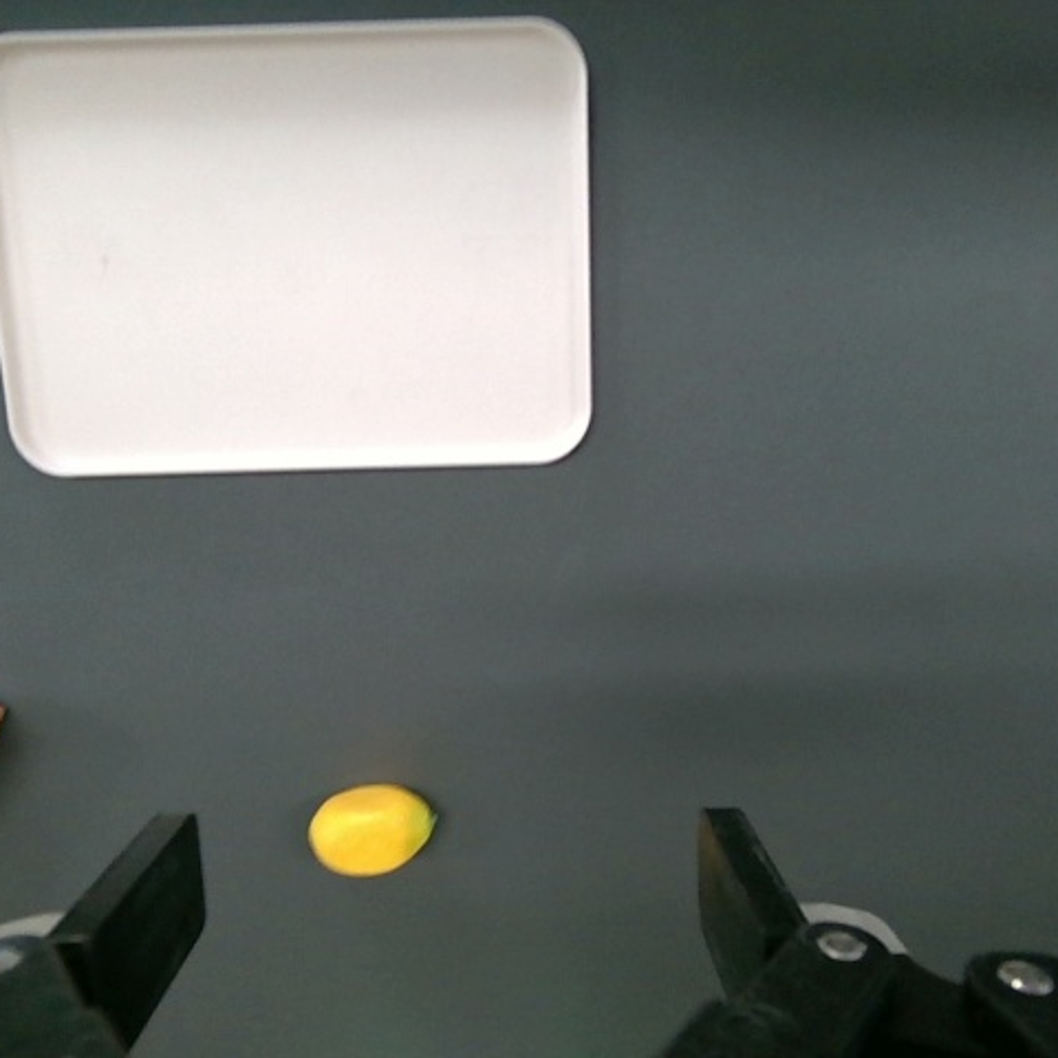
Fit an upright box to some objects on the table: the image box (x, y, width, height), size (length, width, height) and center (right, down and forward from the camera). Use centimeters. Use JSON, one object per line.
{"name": "yellow lemon", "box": [309, 785, 127, 92], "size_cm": [8.1, 5.1, 4.4], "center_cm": [-10.8, 20.6, 58.9]}

